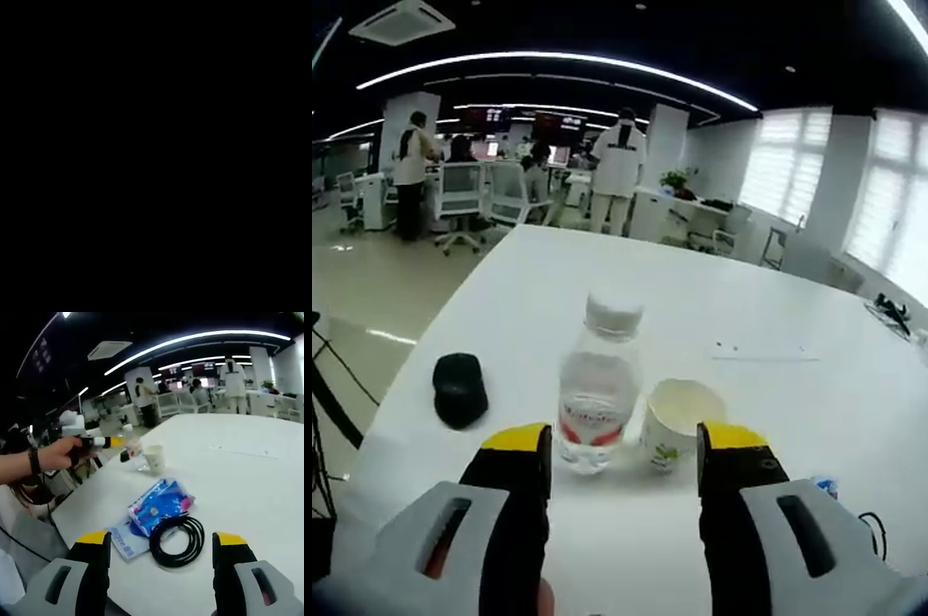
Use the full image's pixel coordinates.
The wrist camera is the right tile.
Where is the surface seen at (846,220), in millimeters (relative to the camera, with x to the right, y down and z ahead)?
(2470, -957, 2069)

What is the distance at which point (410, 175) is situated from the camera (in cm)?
188.5

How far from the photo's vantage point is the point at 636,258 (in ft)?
2.51

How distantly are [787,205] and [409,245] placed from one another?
4802 millimetres

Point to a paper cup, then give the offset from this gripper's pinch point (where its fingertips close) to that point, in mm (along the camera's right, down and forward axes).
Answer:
[676,419], offset (47, 42, 82)

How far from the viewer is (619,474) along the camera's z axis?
226 mm

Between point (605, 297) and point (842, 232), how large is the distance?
3.26 metres

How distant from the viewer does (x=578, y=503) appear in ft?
0.63

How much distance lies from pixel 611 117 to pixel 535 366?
623.1 cm

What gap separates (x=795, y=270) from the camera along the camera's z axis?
1.59m

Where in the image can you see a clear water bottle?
(593, 383)

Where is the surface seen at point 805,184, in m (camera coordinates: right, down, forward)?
(2.462, -1.646, 2.706)

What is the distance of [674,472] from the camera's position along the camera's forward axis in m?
0.23

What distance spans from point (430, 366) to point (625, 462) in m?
0.26

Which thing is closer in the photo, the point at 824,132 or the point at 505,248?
the point at 505,248

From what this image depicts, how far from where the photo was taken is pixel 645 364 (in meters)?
0.38

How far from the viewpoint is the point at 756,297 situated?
2.331ft

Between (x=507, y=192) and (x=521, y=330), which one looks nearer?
(x=521, y=330)

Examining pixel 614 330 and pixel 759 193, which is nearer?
pixel 614 330

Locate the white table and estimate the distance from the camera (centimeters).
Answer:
(590, 270), 62.9 centimeters
